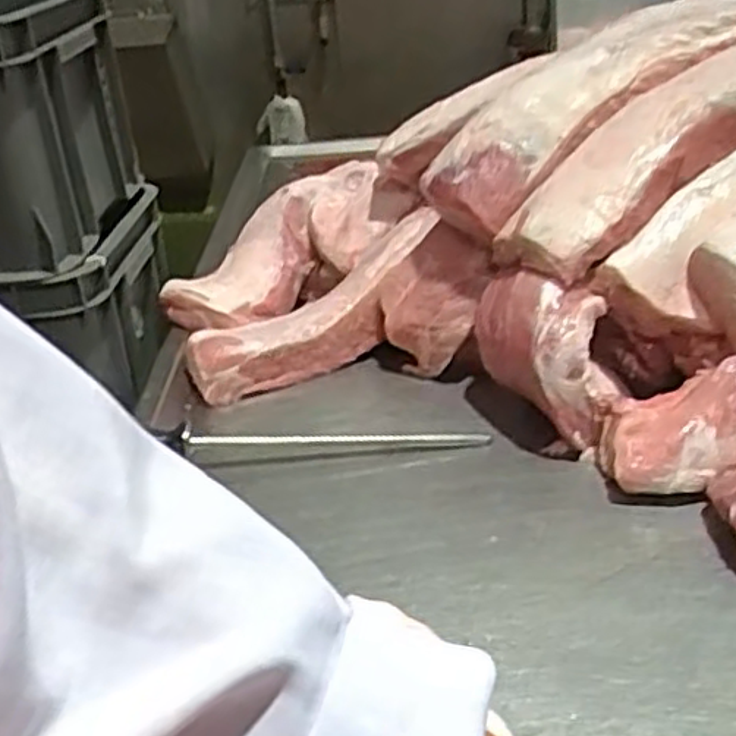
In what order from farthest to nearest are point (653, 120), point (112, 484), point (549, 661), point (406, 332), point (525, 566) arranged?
point (406, 332)
point (653, 120)
point (525, 566)
point (549, 661)
point (112, 484)

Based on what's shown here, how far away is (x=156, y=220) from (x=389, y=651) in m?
0.96

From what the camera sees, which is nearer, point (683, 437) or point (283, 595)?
point (283, 595)

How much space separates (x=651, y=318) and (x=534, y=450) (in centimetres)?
17.8

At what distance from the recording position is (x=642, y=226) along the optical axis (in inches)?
35.57

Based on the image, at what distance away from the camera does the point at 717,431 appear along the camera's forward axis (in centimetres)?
79.7

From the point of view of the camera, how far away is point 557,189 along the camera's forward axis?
939 mm

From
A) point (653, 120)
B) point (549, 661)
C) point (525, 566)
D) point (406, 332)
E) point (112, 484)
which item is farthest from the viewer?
point (406, 332)

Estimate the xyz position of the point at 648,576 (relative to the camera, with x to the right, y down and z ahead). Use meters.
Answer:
(0.224, 0.167, 0.719)

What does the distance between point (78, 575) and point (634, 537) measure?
1.956 ft

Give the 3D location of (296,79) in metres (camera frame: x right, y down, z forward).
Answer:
(-0.201, -0.814, 2.555)

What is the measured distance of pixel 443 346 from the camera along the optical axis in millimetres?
1031

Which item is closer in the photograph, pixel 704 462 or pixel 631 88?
pixel 704 462

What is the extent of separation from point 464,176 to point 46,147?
43.2 cm

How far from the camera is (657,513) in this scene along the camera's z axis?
80.1cm

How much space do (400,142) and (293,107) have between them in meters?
1.48

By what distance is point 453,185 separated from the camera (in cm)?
95.9

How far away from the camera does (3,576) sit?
0.23 metres

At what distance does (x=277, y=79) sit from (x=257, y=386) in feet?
5.82

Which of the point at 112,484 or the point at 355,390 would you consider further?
the point at 355,390

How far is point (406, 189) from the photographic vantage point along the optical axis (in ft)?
3.92

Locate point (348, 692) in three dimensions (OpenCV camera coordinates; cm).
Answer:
(-0.6, 9.8, 27.5)

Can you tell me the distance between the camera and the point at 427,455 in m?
0.91
